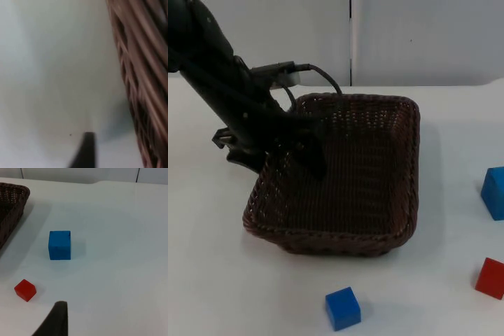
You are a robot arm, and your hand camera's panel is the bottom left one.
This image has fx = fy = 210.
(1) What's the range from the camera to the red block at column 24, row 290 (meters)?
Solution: The depth is 0.420 m.
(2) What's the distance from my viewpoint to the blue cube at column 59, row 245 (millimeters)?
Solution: I'd estimate 468 mm.
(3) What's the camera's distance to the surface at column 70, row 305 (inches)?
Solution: Its depth is about 16.8 in.
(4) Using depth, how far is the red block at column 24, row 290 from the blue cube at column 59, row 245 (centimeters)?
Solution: Estimated: 12.1 cm.
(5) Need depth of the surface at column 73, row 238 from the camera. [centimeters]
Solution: Around 55.8 cm.
